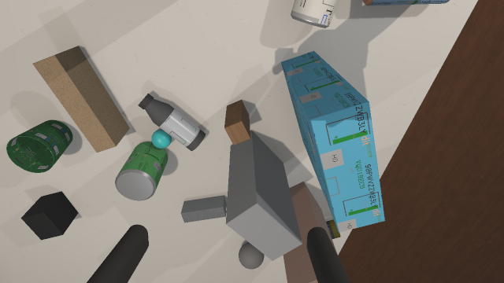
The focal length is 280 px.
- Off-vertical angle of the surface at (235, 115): 0°
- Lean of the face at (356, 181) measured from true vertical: 90°
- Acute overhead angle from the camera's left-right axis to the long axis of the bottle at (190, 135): 45°
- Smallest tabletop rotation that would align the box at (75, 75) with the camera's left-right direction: 71°
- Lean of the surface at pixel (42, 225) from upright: 90°
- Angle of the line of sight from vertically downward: 29°
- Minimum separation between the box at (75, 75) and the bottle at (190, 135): 2 inches
